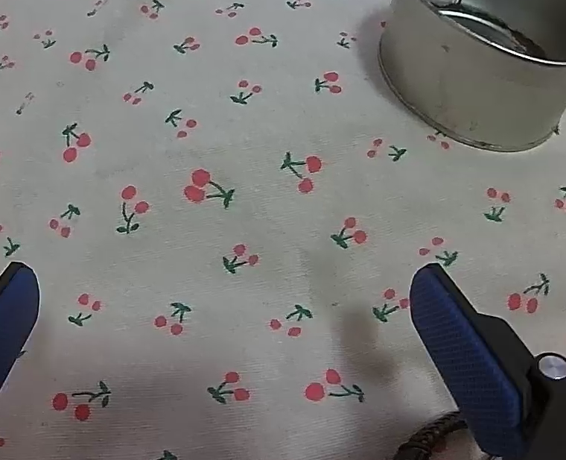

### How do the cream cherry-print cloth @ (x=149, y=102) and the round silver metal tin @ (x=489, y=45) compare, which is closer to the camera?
the round silver metal tin

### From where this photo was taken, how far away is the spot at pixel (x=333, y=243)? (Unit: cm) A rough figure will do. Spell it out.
sixteen centimetres

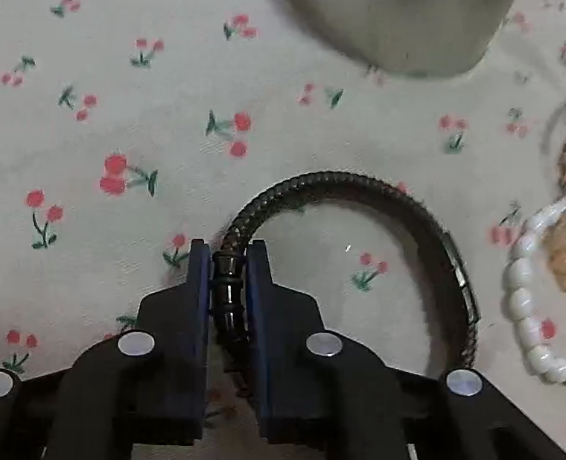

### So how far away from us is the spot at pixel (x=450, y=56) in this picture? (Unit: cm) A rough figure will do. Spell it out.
sixteen centimetres

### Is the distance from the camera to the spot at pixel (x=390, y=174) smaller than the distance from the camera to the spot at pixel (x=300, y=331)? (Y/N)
N

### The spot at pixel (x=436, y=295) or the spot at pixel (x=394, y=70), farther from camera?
the spot at pixel (x=394, y=70)

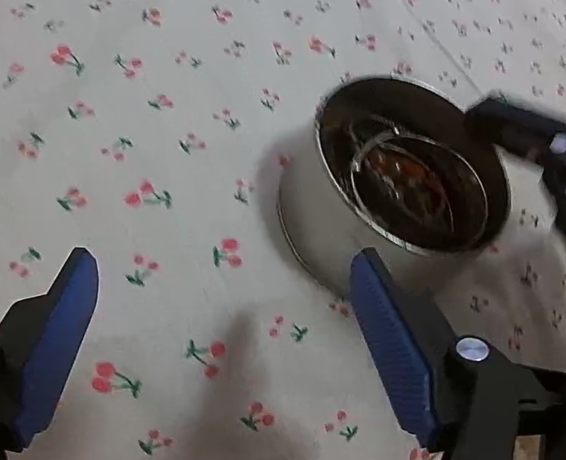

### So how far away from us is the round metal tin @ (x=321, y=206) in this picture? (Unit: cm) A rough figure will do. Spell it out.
seventeen centimetres

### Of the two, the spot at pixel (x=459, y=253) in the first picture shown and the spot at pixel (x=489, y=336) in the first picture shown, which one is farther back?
the spot at pixel (x=459, y=253) in the first picture shown

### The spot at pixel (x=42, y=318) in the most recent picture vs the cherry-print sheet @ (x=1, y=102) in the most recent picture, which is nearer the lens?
the spot at pixel (x=42, y=318) in the most recent picture

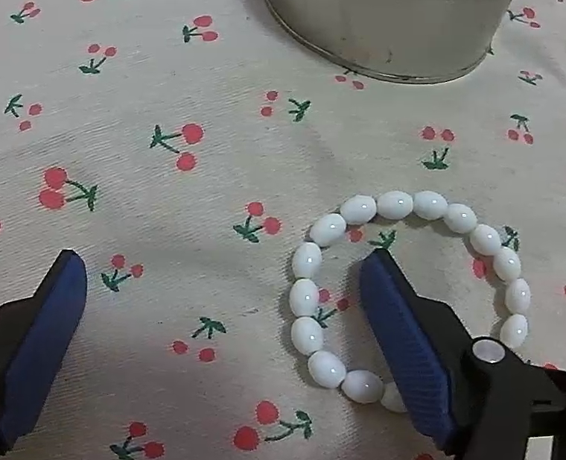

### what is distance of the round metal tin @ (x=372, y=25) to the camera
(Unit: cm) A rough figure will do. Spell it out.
thirteen centimetres

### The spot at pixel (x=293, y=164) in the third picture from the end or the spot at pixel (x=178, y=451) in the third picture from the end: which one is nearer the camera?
the spot at pixel (x=178, y=451) in the third picture from the end

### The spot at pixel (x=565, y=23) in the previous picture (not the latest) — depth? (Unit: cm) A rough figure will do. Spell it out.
thirty-seven centimetres

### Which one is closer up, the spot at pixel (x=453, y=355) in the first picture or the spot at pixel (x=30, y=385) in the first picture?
the spot at pixel (x=453, y=355) in the first picture

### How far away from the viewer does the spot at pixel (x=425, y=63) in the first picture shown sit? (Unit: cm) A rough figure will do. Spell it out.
seventeen centimetres

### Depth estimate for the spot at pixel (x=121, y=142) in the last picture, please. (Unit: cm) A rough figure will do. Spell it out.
twelve centimetres

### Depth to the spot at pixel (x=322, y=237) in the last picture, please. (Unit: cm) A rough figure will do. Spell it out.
twelve centimetres

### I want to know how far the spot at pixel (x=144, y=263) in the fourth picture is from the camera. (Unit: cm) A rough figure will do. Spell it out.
twelve centimetres

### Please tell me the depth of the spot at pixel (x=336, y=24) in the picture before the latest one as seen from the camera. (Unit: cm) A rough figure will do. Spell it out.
twenty-eight centimetres

